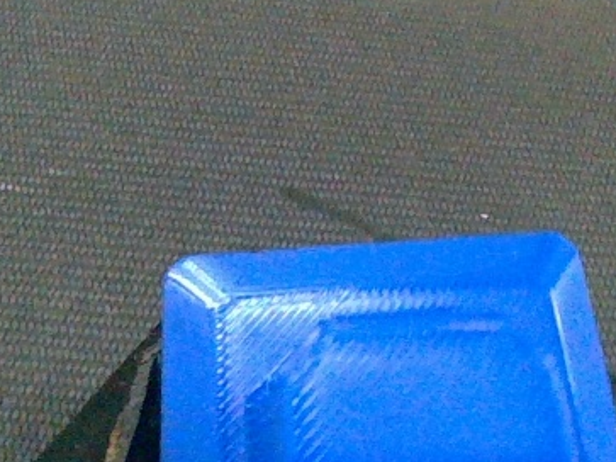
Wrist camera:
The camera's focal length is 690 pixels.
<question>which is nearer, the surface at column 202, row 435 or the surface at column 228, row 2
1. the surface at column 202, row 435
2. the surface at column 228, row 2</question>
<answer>1</answer>
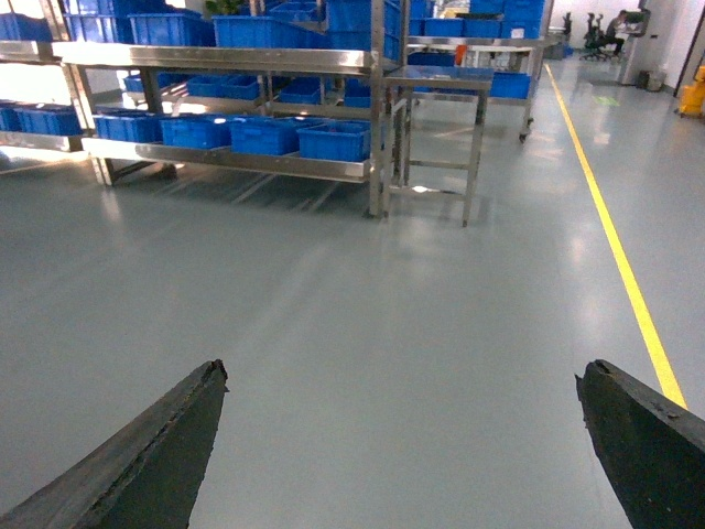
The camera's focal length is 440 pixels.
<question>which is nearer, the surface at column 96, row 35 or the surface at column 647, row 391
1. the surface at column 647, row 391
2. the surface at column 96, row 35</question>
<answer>1</answer>
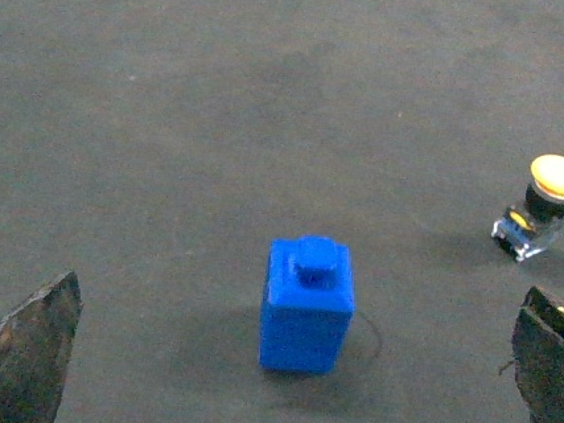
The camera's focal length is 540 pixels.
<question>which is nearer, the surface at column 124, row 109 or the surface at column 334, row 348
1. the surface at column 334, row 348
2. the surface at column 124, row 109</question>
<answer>1</answer>
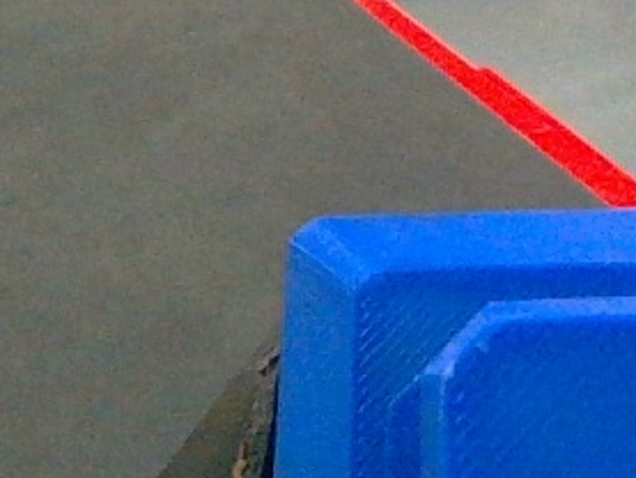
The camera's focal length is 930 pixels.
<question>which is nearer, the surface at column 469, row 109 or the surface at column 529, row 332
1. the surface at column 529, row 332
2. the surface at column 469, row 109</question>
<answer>1</answer>
